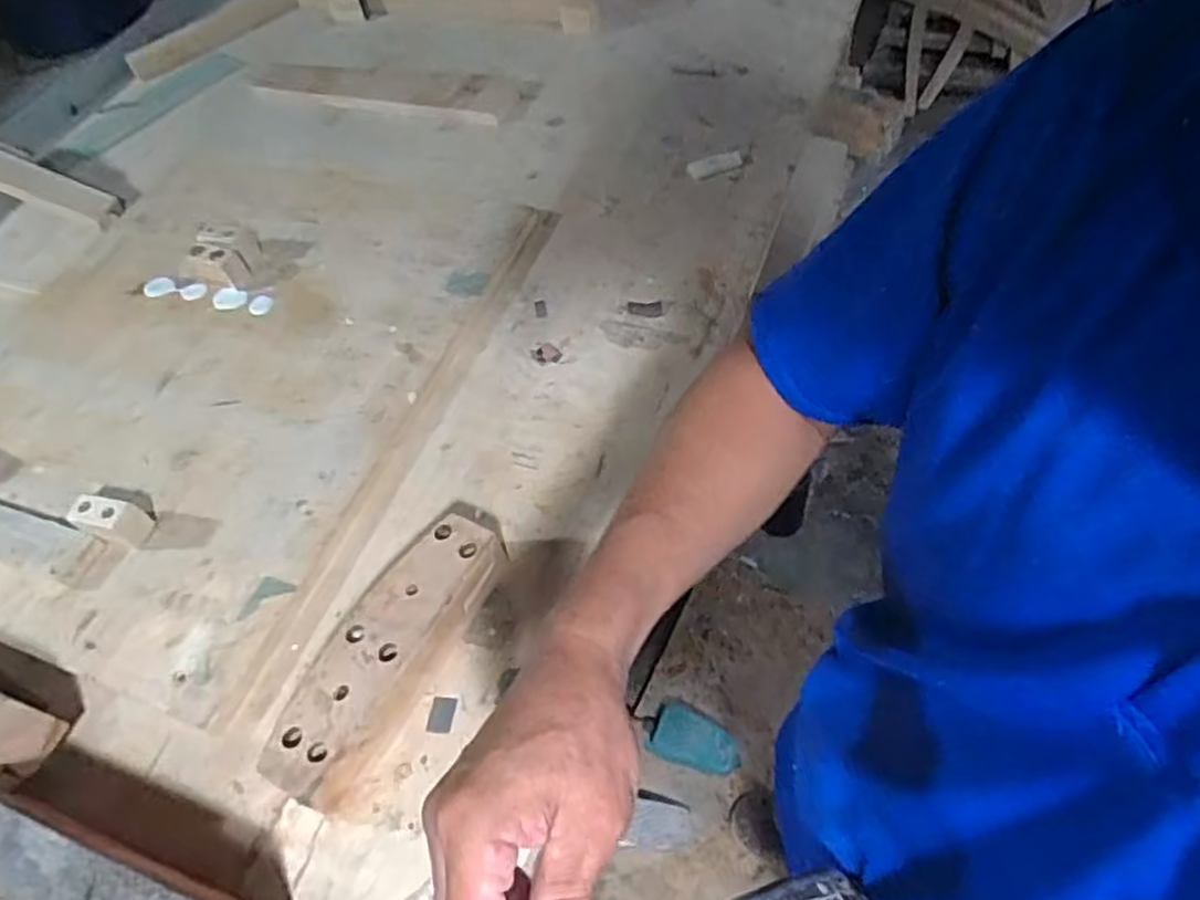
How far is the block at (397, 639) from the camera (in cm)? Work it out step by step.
Opposite edges: (482, 511), (290, 797)
Actual span ≈ 29.0 cm
Span in pixels = √((482 - 290)² + (797 - 511)²) = 344 px
Focal length ≈ 760 px
Distance from the camera = focal length × actual span / span in pixels = 760 × 29.0 / 344 = 64.1 cm
